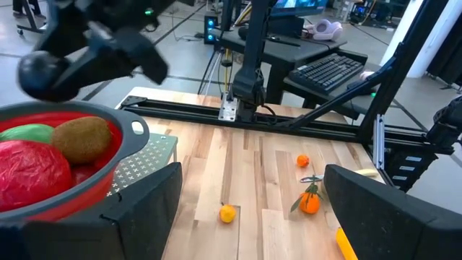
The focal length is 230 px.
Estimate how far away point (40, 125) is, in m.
0.290
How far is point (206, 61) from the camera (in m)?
3.545
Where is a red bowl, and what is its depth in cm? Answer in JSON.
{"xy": [81, 197], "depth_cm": 22.1}
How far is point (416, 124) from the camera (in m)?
2.679
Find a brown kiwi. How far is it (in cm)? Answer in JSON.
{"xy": [81, 136], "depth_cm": 27.1}
